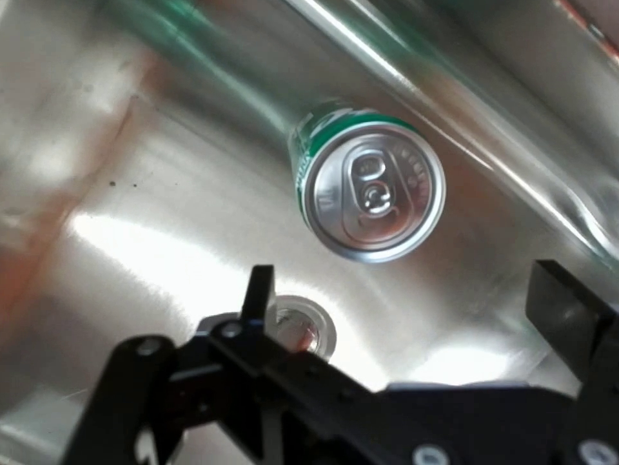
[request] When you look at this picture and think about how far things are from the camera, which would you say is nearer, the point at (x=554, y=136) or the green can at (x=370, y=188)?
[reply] The green can at (x=370, y=188) is in front.
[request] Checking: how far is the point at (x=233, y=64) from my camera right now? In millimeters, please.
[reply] Depth: 233 mm.
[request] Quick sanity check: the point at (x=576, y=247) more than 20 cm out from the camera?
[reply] yes
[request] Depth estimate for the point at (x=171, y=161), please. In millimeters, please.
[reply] Depth: 247 mm.
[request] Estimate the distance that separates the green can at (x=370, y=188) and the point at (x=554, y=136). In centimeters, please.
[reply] I'd say 13.0 cm.
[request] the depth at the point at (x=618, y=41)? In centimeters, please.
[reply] The depth is 15.5 cm.
